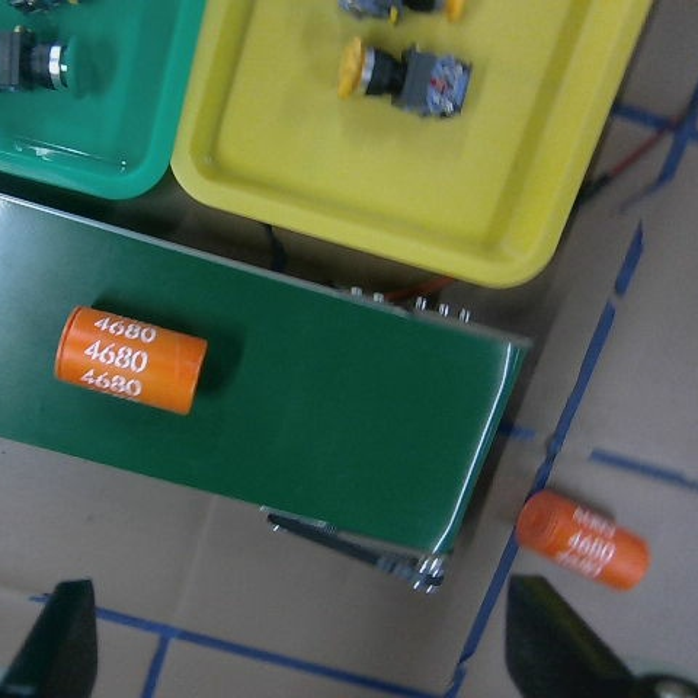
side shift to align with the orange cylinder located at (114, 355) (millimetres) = left by 90
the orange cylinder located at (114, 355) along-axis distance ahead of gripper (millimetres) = 234
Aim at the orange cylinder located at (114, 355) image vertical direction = up
